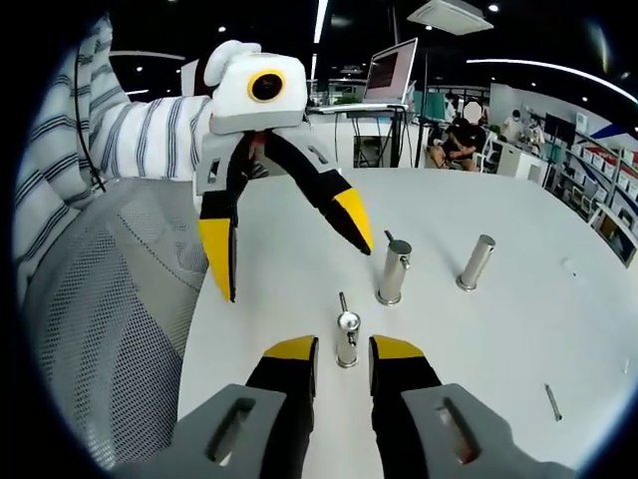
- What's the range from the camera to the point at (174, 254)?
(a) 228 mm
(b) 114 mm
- (a) 228 mm
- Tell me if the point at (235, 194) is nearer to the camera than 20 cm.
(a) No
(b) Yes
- (b) Yes
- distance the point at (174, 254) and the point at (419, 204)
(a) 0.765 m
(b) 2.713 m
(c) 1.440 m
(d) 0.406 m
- (d) 0.406 m
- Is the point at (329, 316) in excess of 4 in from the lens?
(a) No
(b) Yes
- (b) Yes
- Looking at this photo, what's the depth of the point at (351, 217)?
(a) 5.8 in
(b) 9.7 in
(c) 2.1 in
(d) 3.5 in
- (a) 5.8 in
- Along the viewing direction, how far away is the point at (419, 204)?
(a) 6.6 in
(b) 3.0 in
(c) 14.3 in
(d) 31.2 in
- (c) 14.3 in
